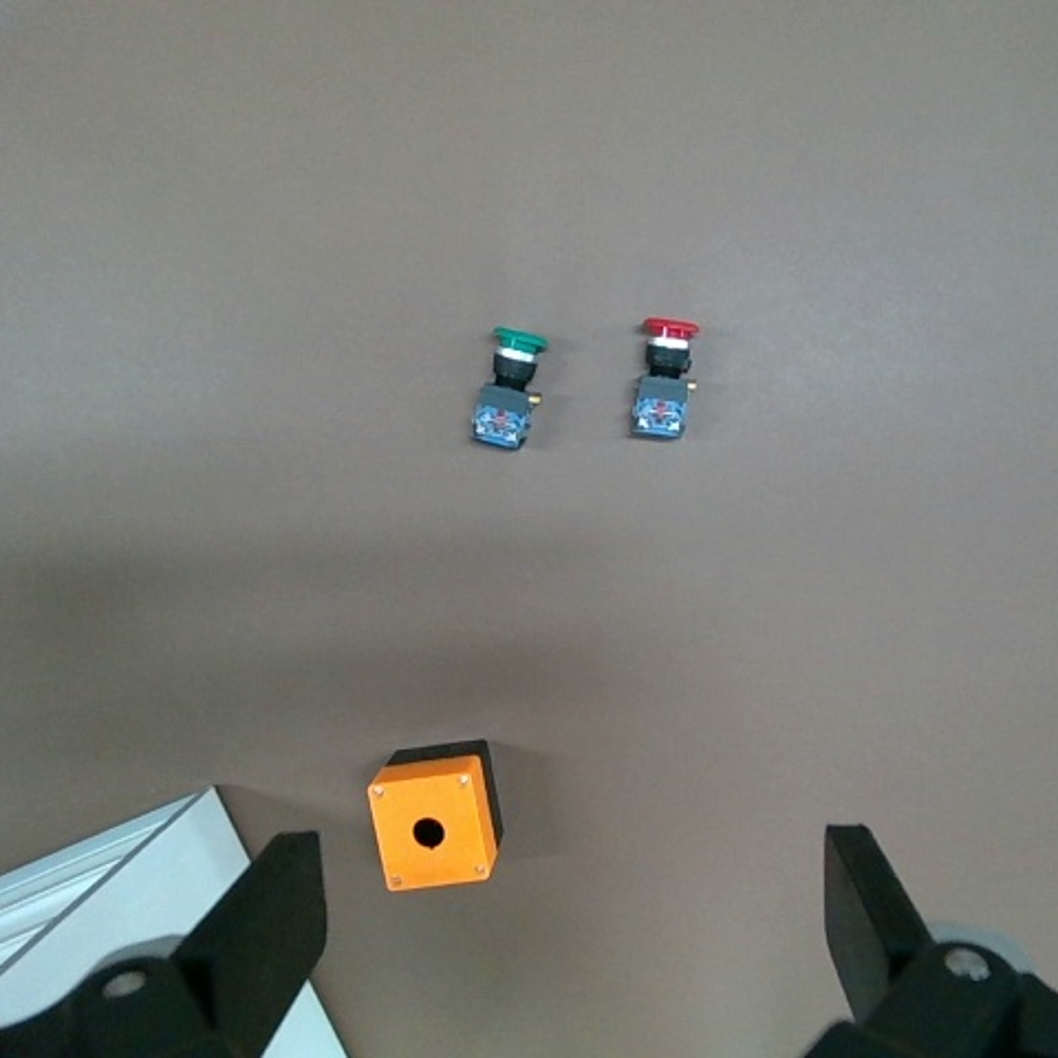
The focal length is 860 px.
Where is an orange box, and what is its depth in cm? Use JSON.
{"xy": [437, 821], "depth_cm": 58.5}
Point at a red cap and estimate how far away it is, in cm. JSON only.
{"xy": [666, 329], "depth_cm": 56.7}
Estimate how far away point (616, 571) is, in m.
0.615
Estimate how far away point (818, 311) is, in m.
0.588
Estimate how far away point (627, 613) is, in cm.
61.9
